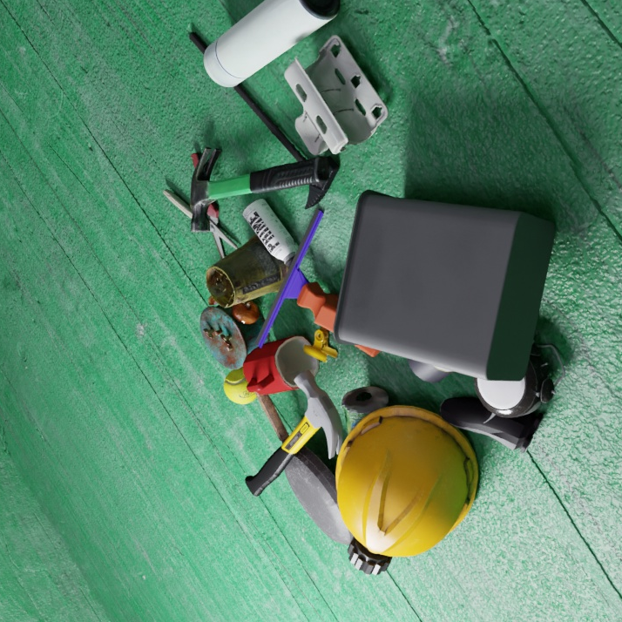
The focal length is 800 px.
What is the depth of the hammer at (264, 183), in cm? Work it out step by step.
Edges: (190, 184), (326, 192)
True size parallel to the image plane ≈ 19.8 cm
Apparent size = √((326 − 190)² + (192 − 184)²) = 136 px
Depth = focal length × true size / apparent size = 800 × 19.8 / 136 = 116.5 cm
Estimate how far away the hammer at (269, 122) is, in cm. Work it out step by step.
Edges: (188, 35), (337, 169)
True size parallel to the image plane ≈ 28.9 cm
Apparent size = √((337 − 188)² + (169 − 35)²) = 200 px
Depth = focal length × true size / apparent size = 800 × 28.9 / 200 = 115.6 cm
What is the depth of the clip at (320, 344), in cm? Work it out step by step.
Edges: (314, 338), (337, 356)
True size parallel to the image plane ≈ 4.7 cm
Apparent size = √((337 − 314)² + (356 − 338)²) = 29 px
Depth = focal length × true size / apparent size = 800 × 4.7 / 29 = 129.7 cm
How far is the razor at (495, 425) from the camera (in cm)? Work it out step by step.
Edges: (439, 408), (535, 432)
True size parallel to the image plane ≈ 12.9 cm
Apparent size = √((535 − 439)² + (432 − 408)²) = 99 px
Depth = focal length × true size / apparent size = 800 × 12.9 / 99 = 104.2 cm
